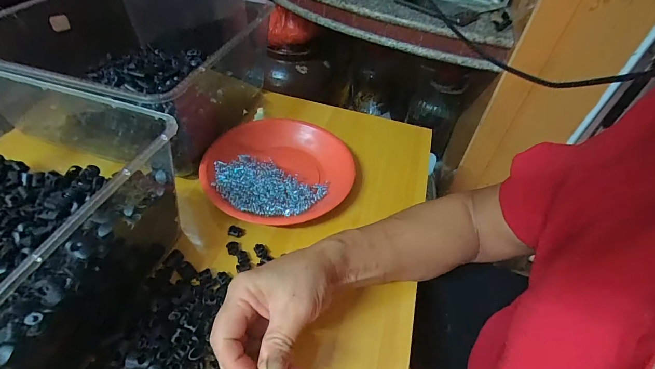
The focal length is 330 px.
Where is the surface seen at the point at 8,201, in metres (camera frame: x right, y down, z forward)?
(-0.338, 0.018, 0.354)

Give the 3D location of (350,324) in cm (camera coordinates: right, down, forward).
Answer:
(2.2, 13.8, 33.0)

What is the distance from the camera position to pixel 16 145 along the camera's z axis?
422 mm

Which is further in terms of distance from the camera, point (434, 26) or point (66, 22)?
point (434, 26)

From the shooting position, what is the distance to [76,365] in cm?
27.5

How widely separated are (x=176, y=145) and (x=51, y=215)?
0.477ft

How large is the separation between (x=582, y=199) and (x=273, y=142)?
1.246 ft

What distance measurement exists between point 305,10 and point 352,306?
688 mm

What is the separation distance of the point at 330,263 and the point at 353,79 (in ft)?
3.779

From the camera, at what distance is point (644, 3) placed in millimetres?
498

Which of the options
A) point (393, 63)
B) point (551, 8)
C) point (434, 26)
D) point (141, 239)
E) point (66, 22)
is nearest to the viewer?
point (141, 239)

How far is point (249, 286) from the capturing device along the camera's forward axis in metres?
0.251

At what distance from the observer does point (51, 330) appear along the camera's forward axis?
0.274 metres

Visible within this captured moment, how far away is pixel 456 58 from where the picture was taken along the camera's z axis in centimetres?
68.3

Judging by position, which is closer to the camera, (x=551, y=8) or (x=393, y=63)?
(x=551, y=8)

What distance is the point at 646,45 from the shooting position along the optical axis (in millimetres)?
530

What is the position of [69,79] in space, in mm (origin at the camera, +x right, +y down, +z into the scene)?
(-249, -102, 323)

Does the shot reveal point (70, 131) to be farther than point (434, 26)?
No

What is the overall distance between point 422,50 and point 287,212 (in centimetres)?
49.8

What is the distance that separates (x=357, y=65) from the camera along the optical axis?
1237 millimetres

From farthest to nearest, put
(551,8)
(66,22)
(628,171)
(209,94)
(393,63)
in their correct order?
1. (393,63)
2. (551,8)
3. (66,22)
4. (209,94)
5. (628,171)

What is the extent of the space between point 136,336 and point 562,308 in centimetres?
33.5

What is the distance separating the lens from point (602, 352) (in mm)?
200
